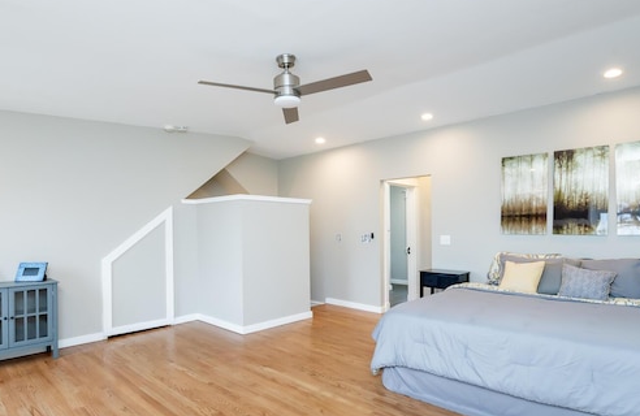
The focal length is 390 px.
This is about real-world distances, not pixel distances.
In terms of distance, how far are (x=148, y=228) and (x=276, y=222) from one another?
67.6 inches

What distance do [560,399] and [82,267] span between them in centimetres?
489

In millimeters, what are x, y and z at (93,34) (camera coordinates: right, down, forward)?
(-1607, -1220, 2759)

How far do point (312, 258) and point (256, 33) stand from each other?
15.6ft

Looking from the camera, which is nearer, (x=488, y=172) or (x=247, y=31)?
(x=247, y=31)

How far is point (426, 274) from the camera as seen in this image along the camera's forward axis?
16.7ft

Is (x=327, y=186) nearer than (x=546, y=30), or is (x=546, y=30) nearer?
(x=546, y=30)

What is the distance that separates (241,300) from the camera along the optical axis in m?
4.88

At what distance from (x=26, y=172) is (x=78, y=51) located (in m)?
2.09

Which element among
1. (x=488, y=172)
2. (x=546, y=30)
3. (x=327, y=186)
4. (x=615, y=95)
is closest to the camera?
(x=546, y=30)

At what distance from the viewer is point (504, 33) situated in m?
3.05

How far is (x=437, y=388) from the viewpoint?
299cm

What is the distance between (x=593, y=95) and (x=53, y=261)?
6.24 metres

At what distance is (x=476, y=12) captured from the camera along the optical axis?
273 cm

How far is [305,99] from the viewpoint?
4.38 metres

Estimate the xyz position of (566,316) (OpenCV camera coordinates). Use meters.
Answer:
(1.82, 0.81, 2.95)

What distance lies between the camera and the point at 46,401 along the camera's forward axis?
118 inches

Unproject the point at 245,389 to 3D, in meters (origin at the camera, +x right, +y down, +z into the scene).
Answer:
(-0.64, 1.55, 3.23)

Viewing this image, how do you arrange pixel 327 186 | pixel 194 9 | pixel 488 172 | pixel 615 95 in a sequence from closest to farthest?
pixel 194 9
pixel 615 95
pixel 488 172
pixel 327 186

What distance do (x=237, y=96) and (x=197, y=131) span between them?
172 centimetres

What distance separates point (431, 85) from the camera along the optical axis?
4.06 metres

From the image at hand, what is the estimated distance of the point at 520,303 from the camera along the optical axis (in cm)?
339

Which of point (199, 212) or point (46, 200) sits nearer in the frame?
point (46, 200)
